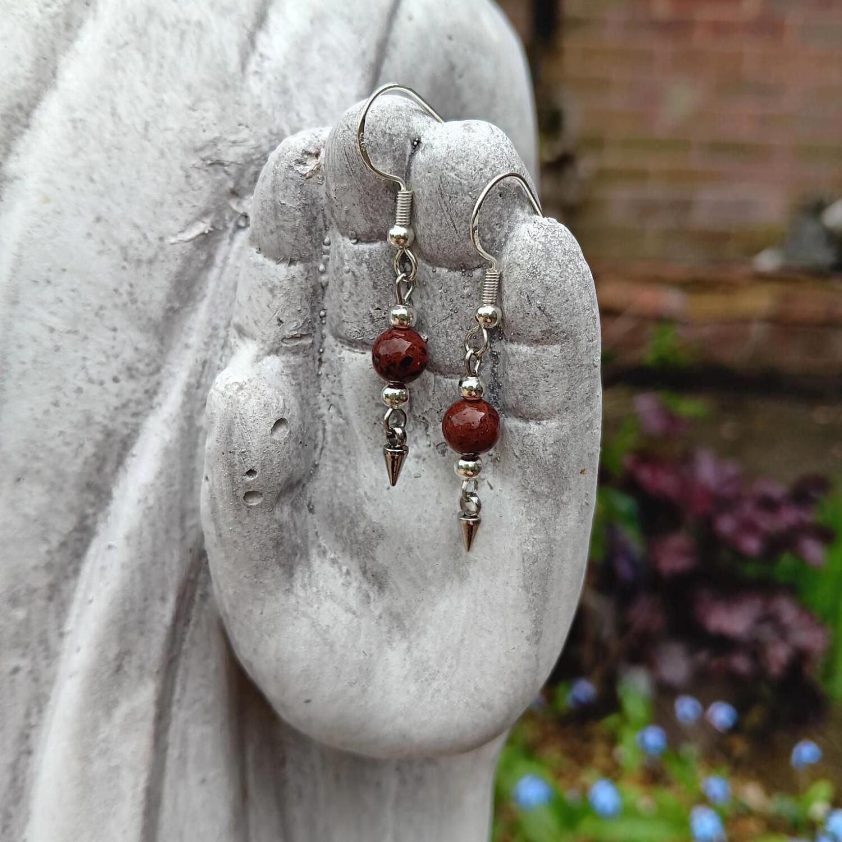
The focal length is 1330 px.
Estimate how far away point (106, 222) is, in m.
0.200
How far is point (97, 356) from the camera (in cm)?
20.0
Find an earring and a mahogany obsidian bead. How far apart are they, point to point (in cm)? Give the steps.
Earring: pixel (401, 337), depth ≈ 18.7 cm
Mahogany obsidian bead: pixel (399, 355), depth ≈ 18.7 cm
Offset in the image plane ≈ 0.3 cm
Depth offset = 18.7 - 18.7 = 0.0 cm
Distance = √(offset in the image plane² + depth offset²) = √(0.3² + 0.0²) = 0.3 cm
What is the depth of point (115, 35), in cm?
20.3
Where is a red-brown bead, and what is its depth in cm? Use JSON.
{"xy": [471, 426], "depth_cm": 18.6}
